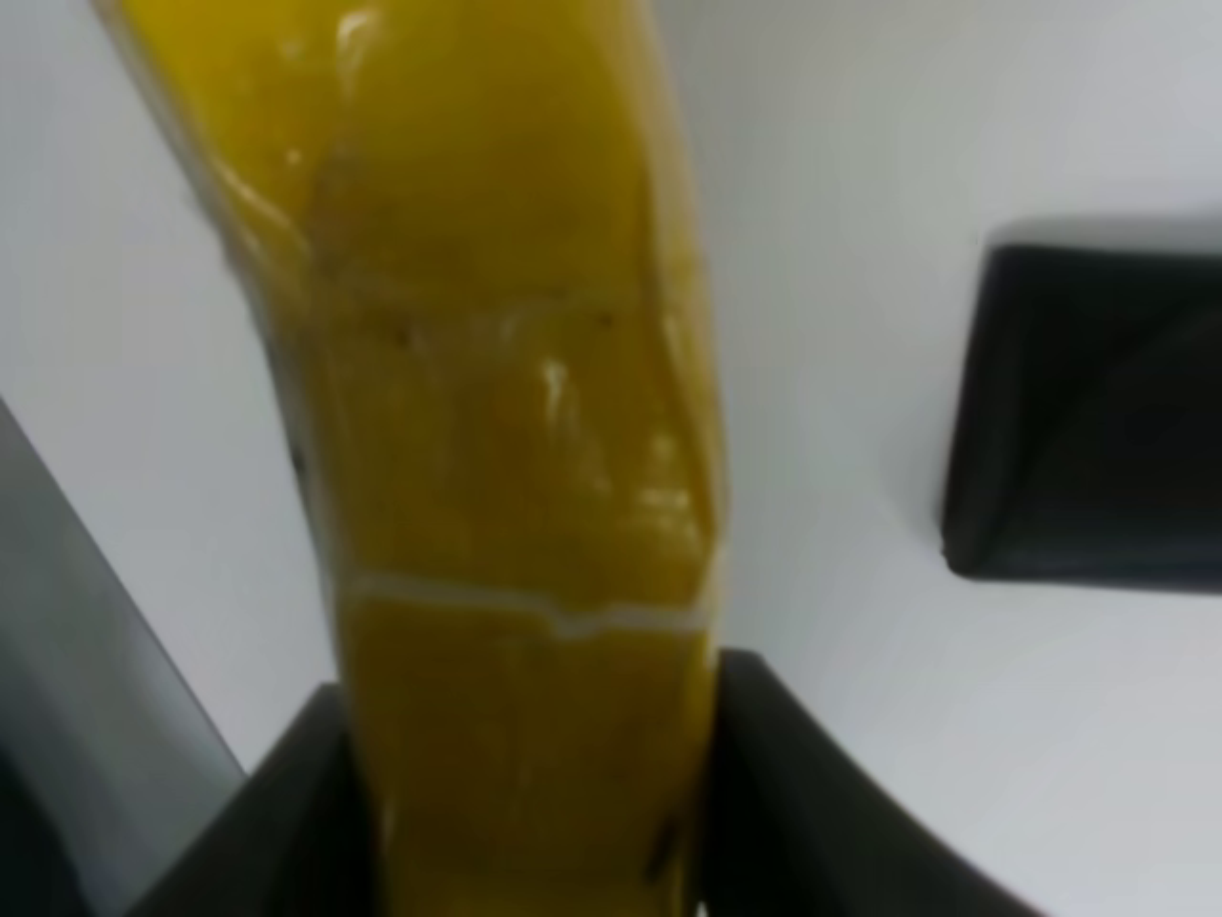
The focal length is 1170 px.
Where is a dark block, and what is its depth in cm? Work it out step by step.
Location: (1087, 423)
Endpoints: (1079, 583), (1098, 248)
Size in pixels = √((1098 − 1079)² + (583 − 248)²) = 336 px
Real size ≈ 7.3 cm
Distance = focal length × real size / size in pixels = 1170 × 7.3 / 336 = 25.4 cm
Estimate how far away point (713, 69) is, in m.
0.257
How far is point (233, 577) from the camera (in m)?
0.294
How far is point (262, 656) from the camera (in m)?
0.298
